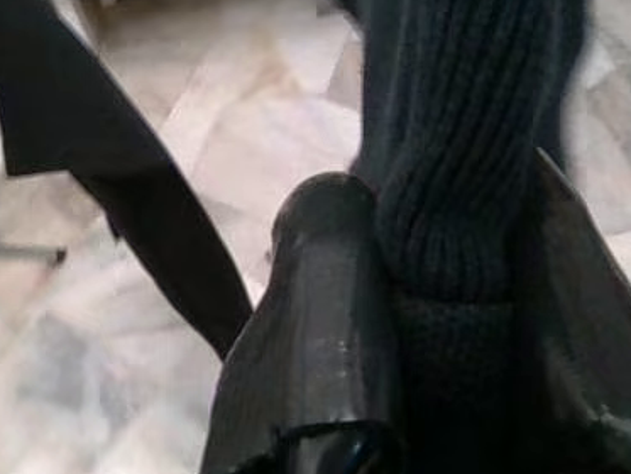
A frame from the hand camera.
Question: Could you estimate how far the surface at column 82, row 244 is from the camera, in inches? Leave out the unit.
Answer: 46.6

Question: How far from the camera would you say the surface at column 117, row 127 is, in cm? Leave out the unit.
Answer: 49.8

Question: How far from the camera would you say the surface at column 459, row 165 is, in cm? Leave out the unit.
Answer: 6.5

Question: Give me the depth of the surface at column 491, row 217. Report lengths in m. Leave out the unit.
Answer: 0.067

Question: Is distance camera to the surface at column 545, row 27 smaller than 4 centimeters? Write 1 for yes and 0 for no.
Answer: 0

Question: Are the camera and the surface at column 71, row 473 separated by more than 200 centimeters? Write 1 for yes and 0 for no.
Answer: 0

